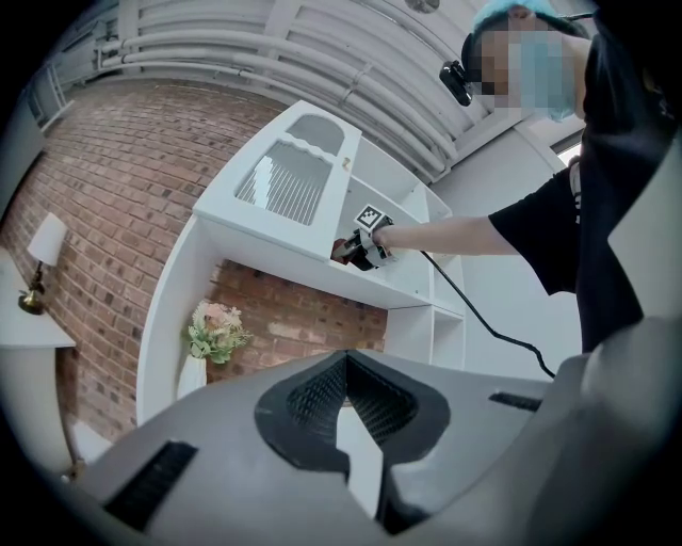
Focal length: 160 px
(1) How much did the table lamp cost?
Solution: Can't tell from the photo
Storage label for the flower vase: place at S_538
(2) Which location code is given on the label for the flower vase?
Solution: The label says the flower vase goes at S_538.
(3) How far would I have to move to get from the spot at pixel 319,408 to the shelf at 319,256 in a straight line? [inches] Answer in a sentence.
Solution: I'd say 11.5 inches.
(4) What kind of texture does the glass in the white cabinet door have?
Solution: Ribbed, with vertical lines
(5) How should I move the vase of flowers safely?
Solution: Hold it upright, gripping the vase gently
